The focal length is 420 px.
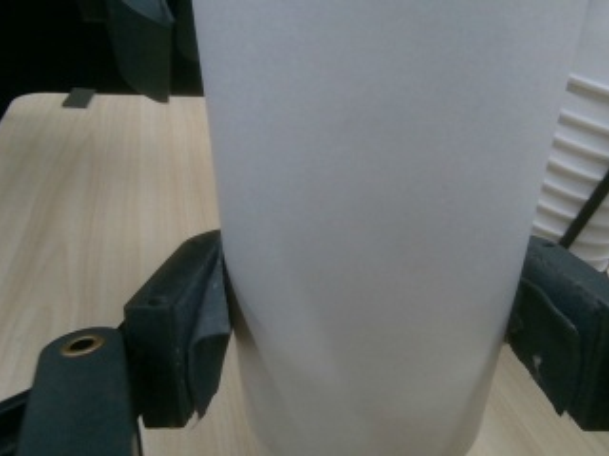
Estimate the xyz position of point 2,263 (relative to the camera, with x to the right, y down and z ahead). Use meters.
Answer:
(-0.162, 0.019, 0.231)

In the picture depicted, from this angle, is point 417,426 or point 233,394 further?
point 233,394

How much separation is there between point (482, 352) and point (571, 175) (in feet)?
0.611

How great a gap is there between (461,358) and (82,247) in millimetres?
240

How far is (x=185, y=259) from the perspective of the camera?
0.248 feet

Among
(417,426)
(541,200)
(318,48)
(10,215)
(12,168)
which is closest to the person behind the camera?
(318,48)

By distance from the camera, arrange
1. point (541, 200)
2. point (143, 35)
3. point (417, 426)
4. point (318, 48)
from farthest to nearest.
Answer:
point (541, 200), point (143, 35), point (417, 426), point (318, 48)

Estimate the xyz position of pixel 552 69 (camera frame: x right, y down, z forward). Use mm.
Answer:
(29, -19, 46)

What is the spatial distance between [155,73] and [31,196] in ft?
0.781

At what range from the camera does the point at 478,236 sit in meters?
0.052

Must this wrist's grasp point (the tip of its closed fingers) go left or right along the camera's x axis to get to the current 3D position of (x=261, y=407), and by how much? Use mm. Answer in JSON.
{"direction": "left", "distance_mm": 23}

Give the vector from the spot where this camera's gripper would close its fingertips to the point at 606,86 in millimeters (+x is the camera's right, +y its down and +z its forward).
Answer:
(125, -73, 72)

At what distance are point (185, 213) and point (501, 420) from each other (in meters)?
0.220

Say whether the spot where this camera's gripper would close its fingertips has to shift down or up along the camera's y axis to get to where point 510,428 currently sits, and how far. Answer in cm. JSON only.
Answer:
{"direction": "down", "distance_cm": 8.6}

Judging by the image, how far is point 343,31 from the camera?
41 mm

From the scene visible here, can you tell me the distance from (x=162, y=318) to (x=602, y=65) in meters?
0.224

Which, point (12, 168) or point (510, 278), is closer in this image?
point (510, 278)

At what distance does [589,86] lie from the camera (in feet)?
0.617

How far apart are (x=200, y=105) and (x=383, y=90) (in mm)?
416

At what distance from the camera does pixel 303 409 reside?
0.223ft

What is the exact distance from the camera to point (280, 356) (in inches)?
2.56

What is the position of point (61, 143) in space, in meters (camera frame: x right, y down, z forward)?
(-0.193, -0.068, 0.339)

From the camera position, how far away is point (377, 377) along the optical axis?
2.39 inches

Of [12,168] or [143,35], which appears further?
[12,168]

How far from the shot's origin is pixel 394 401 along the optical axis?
6.3 centimetres

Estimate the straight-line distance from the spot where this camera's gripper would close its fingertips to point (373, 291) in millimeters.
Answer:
58

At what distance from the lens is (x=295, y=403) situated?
0.068 meters
